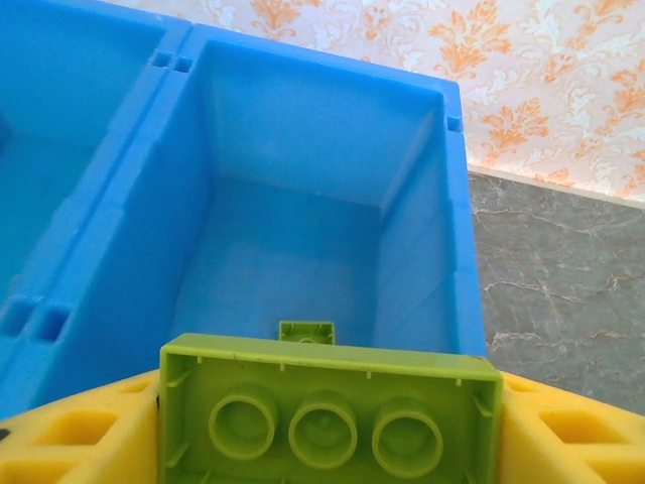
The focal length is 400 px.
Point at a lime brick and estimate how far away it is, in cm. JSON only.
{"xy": [329, 409], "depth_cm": 7.2}
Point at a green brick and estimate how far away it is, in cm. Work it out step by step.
Position in the image: (306, 331)
Opposite edges: (278, 331), (334, 333)
Size in pixels = sqrt((334 - 278)**2 + (333 - 331)**2) = 56 px
Actual size ~ 3.2 cm
Distance from the camera = focal length * actual size / size in pixels = 400 * 3.2 / 56 = 22.9 cm
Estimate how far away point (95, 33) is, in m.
0.213
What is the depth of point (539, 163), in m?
0.371
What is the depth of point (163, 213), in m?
0.193
